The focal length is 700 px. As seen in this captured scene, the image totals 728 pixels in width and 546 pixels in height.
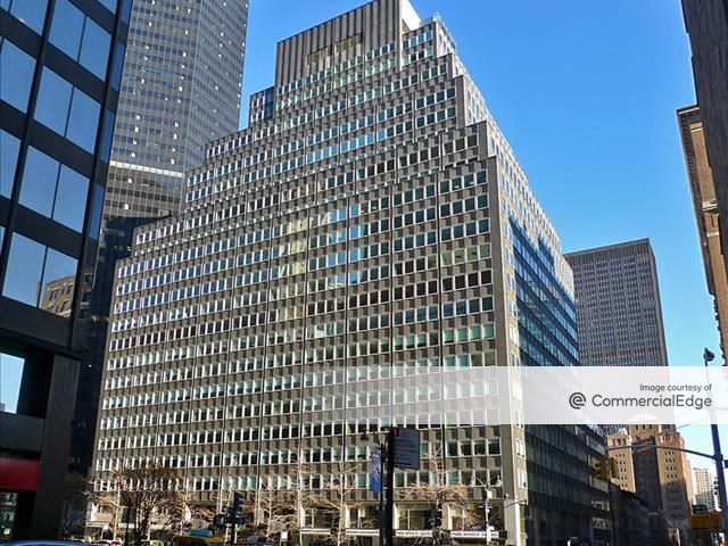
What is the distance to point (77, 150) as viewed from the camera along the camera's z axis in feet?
111

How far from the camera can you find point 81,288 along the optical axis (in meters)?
33.1

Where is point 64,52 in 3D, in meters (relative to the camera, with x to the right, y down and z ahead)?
(-14.37, -10.55, 33.75)

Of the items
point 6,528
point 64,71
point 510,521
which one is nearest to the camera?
point 6,528

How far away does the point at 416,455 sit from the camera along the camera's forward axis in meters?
25.3

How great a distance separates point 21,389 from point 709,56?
34.5 metres

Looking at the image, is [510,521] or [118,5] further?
[510,521]

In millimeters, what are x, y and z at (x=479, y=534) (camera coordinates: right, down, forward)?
(10679, 24146, 65125)

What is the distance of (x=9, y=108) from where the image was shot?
99.0 ft

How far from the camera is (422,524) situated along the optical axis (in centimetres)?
7912

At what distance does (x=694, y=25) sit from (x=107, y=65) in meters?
33.6

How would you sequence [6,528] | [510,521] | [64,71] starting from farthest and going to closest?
[510,521]
[64,71]
[6,528]

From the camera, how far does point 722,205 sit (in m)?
42.4

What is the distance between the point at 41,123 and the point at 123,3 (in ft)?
33.3

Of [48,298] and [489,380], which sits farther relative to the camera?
[489,380]

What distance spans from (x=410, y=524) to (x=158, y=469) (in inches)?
1136

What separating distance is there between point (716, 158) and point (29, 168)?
36.5 metres

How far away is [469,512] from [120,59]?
58275 mm

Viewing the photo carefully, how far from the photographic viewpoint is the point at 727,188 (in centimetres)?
3441

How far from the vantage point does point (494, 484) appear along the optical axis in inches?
2960

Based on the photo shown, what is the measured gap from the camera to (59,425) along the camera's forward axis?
30422mm

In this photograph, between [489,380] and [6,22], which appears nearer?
[6,22]

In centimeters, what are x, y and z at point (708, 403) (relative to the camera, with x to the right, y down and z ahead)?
(1501, 568, 3072)
